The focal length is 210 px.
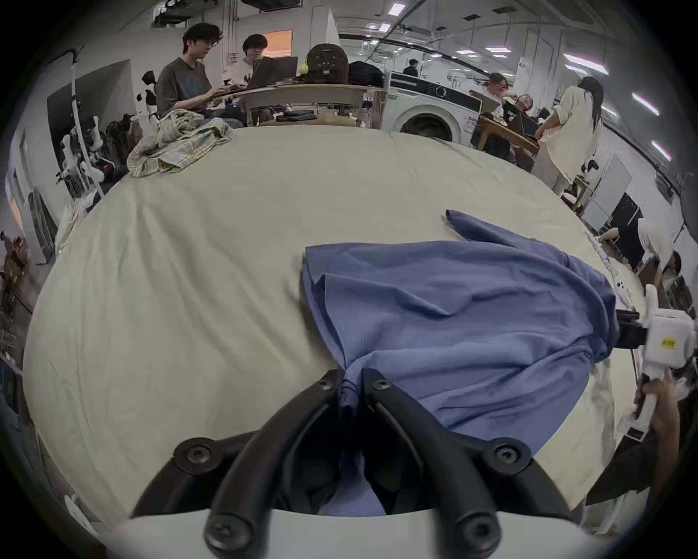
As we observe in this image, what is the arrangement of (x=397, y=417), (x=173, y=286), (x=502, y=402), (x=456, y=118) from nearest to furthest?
(x=397, y=417) < (x=502, y=402) < (x=173, y=286) < (x=456, y=118)

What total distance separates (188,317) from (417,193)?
366mm

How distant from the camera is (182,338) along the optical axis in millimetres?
142

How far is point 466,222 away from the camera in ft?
0.848

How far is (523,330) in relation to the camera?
0.155m

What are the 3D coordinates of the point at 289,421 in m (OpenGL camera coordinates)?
(-0.022, -0.052, -0.062)

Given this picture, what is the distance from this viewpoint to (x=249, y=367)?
139 mm

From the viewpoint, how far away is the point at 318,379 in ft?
0.462

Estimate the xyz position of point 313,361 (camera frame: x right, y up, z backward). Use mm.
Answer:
(-27, -62, -148)

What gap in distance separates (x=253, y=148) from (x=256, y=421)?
56.3 centimetres

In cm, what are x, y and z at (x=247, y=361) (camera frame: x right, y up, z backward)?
(-7.9, -6.4, -14.1)

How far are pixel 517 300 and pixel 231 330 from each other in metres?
0.283

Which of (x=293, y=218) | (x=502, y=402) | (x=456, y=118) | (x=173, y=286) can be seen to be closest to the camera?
(x=502, y=402)

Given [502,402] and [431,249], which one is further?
[431,249]

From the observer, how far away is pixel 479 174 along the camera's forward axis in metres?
0.460

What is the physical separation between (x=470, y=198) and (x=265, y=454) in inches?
17.88

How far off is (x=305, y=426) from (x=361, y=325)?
3.66 inches

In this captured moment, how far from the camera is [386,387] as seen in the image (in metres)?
0.086

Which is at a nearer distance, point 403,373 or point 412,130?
point 403,373

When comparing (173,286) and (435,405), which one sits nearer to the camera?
(435,405)

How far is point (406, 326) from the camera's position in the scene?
0.154 meters

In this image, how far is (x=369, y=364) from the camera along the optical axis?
125mm

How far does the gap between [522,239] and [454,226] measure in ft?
0.400
